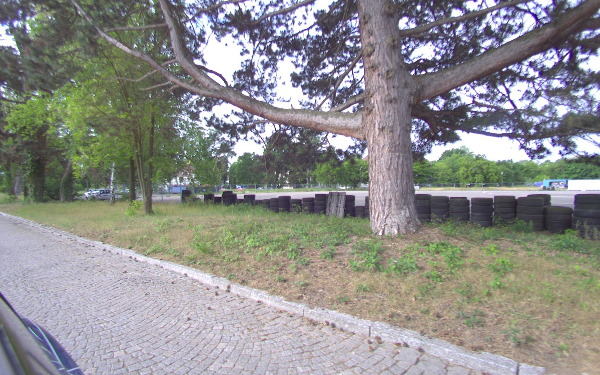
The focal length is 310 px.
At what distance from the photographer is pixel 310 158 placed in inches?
523

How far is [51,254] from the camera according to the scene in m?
7.41

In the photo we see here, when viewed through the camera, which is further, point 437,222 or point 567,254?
point 437,222

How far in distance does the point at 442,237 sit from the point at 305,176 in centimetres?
745

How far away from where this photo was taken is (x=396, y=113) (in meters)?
5.86

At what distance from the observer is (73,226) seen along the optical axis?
11673 millimetres

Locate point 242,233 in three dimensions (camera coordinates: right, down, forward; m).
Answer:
(-1.45, 1.25, 8.56)

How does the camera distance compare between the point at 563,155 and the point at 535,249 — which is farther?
the point at 563,155

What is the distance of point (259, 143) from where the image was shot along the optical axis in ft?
45.0

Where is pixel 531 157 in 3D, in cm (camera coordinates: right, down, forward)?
(708, -83, 934)

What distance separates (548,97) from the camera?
6.38 m

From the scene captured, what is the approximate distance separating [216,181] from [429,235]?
48.0 ft

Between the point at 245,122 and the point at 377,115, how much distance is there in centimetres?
802

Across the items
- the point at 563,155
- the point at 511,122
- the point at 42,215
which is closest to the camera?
the point at 511,122

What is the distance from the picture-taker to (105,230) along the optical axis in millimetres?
9998

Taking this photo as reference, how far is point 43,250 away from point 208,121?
24.8 feet

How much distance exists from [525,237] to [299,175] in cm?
767

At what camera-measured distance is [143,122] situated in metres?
13.0

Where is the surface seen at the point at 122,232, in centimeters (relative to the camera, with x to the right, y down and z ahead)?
(-522, 135, 938)

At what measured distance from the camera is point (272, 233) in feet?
27.3

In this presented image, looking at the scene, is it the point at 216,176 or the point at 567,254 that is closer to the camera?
the point at 567,254

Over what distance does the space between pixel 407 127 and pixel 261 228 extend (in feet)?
16.2

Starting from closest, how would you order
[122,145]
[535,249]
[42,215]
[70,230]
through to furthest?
[535,249]
[70,230]
[122,145]
[42,215]
